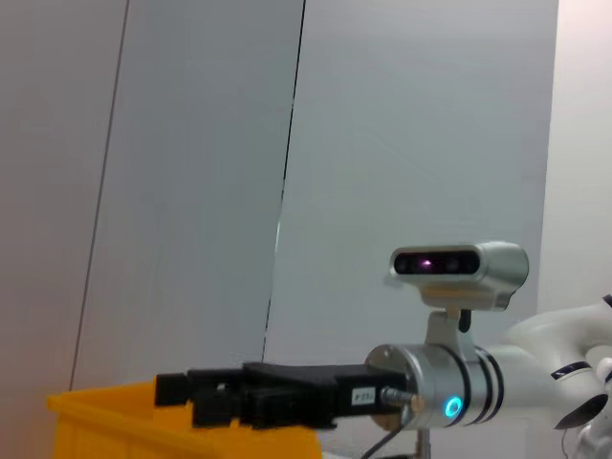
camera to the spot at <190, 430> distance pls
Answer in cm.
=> About 58.0 cm from the camera.
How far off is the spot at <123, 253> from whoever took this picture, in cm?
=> It's about 63.1 cm away.
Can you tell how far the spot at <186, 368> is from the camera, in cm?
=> The camera is 75.3 cm from the spot at <186, 368>.
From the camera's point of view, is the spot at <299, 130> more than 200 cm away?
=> No
